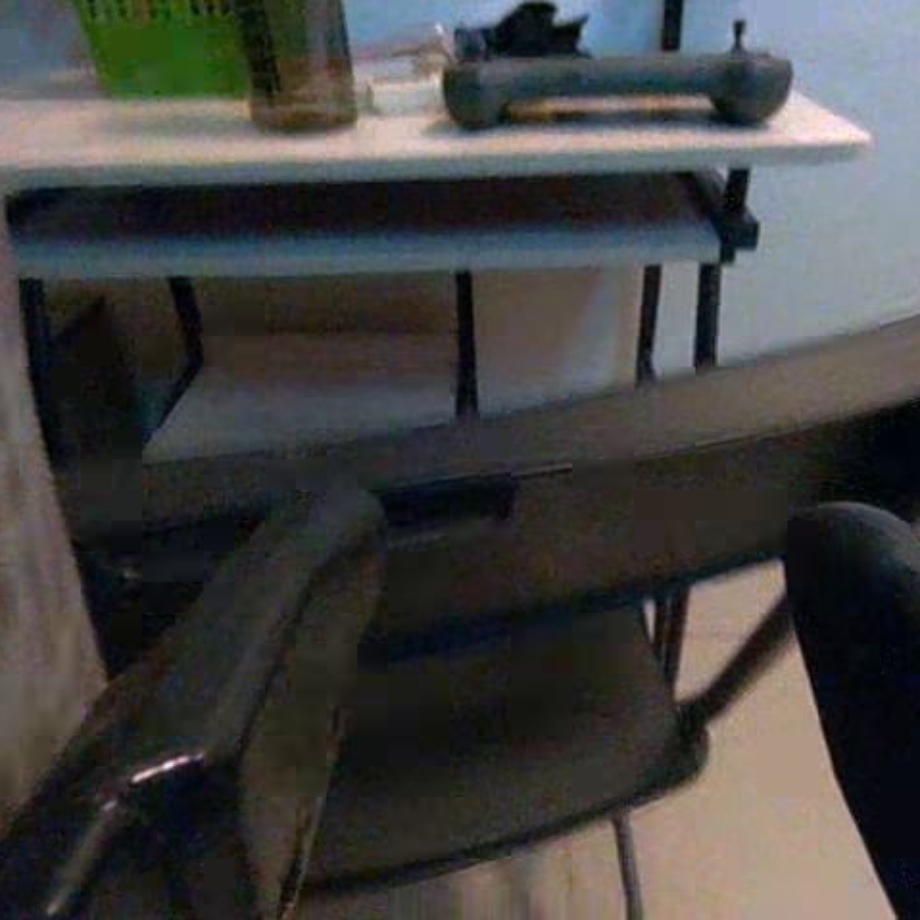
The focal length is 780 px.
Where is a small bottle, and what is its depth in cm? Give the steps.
Location: (294, 37)
Opposite edges: (250, 68), (347, 54)
Size in pixels = sqrt((347 - 250)^2 + (68 - 54)^2) = 98 px
Physical size ≈ 6.1 cm
Distance = focal length * physical size / size in pixels = 780 * 6.1 / 98 = 48.6 cm
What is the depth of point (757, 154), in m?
0.45
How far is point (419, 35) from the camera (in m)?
0.75
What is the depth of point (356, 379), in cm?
88.6
